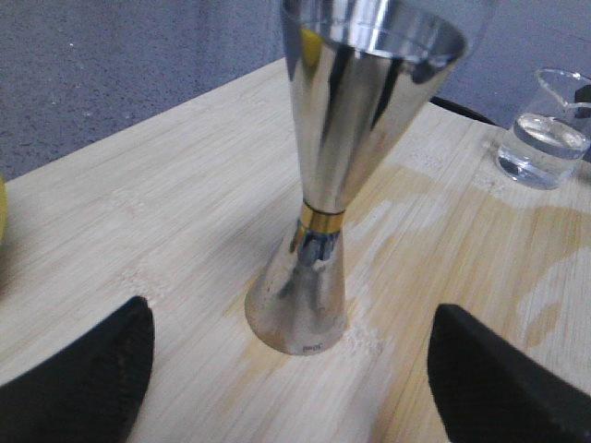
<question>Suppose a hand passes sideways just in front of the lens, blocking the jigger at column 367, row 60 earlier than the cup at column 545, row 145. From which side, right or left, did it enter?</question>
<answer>left</answer>
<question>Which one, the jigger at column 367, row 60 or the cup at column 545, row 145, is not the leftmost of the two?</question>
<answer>the cup</answer>
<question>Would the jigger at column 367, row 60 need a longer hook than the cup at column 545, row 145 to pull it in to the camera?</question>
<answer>no</answer>
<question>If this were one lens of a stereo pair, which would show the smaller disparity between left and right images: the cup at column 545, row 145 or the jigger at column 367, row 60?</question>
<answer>the cup</answer>
